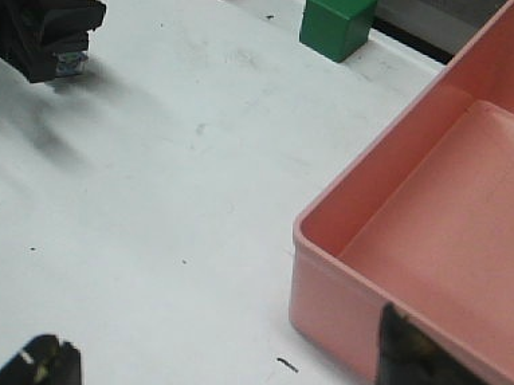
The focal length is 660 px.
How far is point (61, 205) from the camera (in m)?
0.494
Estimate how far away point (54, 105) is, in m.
0.562
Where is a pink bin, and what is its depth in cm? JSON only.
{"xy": [489, 216], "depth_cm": 50.5}
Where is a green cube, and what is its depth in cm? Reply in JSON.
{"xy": [340, 11], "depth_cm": 58.7}
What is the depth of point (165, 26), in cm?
64.0
